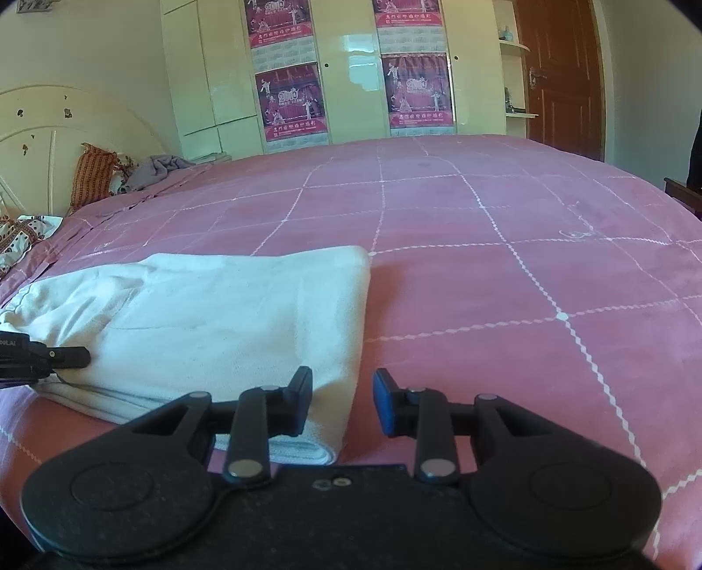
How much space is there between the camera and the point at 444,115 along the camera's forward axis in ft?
5.567

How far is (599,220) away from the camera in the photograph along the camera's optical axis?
35.3 cm

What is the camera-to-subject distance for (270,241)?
42.8cm

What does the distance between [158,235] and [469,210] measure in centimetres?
56.4

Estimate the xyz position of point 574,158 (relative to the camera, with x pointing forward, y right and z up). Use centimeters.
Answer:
(67.3, 62.6, 38.6)

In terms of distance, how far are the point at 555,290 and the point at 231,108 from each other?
2133 millimetres

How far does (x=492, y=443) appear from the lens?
66 millimetres

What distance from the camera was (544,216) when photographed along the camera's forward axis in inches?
15.05

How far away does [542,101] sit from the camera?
1904mm

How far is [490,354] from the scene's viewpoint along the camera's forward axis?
191 mm

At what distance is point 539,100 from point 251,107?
2168 mm

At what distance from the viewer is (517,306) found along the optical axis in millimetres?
227

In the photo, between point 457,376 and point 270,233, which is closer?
point 457,376

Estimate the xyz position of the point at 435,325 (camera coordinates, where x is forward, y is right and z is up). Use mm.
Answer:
(226, 63, -19)

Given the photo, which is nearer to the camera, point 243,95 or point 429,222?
point 429,222

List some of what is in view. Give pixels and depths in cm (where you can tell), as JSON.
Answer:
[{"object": "white pants", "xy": [211, 316]}, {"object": "pink checked bedspread", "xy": [483, 263], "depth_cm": 29.3}]

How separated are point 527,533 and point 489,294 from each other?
9.14 inches

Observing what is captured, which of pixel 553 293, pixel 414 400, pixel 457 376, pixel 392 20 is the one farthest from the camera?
pixel 392 20
